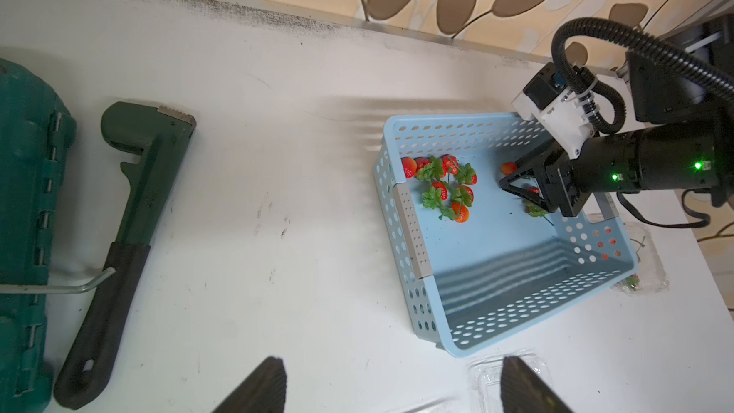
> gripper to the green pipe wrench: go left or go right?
Left
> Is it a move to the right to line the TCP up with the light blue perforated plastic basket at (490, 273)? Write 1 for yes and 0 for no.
1
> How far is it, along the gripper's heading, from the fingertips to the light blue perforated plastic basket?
220 mm
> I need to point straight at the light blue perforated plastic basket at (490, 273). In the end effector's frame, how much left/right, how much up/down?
Right: 124 mm and down: 138 mm
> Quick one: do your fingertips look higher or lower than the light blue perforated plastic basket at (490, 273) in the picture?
Lower
